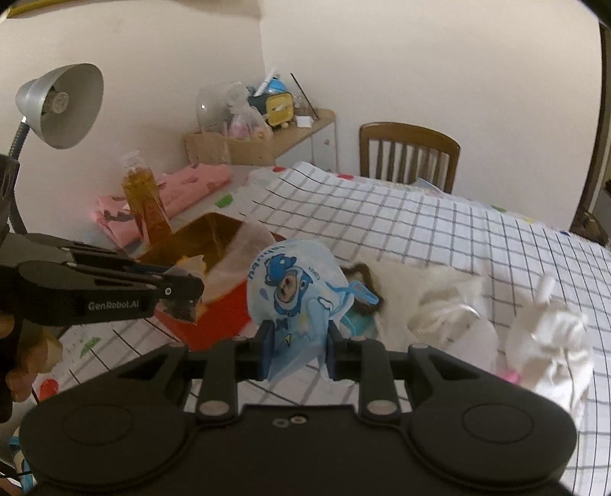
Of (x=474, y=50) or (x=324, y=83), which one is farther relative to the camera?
(x=324, y=83)

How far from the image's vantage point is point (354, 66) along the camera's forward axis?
1.038 m

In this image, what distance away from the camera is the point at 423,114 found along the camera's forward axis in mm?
1051

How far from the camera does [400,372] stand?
86mm

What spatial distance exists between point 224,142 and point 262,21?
84.7 centimetres

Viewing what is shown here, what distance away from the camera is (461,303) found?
31.8cm

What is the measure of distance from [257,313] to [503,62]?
1.344 m

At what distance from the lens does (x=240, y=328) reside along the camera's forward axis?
1.161ft

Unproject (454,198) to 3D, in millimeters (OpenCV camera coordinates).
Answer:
(361, -146, 587)

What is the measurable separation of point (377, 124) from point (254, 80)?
61.7 cm

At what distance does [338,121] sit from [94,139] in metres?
1.057

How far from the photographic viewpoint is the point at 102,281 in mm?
131

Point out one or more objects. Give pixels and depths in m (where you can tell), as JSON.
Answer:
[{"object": "white plush", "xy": [549, 335]}, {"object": "lamp", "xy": [58, 103]}, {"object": "blue cartoon-printed pouch", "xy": [294, 294], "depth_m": 0.148}]

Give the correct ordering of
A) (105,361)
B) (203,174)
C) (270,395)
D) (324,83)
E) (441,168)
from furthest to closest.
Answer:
(324,83)
(441,168)
(203,174)
(105,361)
(270,395)

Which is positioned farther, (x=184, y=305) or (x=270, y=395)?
(x=270, y=395)

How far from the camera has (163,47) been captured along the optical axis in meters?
0.664

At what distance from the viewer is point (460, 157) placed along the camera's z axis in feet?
3.571

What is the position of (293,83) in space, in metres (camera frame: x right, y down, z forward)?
(-0.030, -0.848, 1.171)
